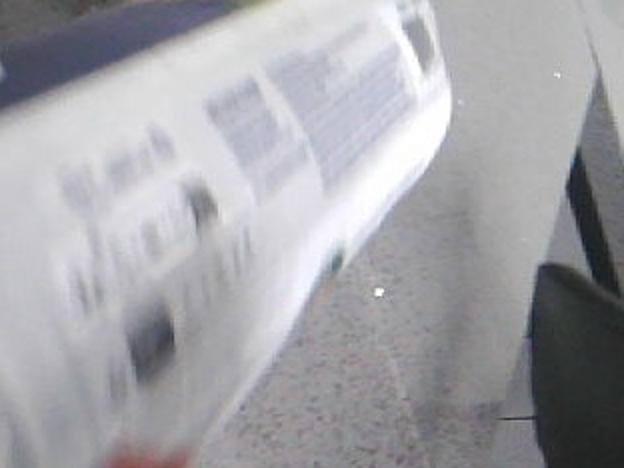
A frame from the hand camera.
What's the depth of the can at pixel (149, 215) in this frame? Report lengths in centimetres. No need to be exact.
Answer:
13
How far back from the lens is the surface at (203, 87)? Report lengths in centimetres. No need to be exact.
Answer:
15
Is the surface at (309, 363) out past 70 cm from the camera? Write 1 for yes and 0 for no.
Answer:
0
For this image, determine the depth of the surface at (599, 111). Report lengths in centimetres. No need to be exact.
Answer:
89
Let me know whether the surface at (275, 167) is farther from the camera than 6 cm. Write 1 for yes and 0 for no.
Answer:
1
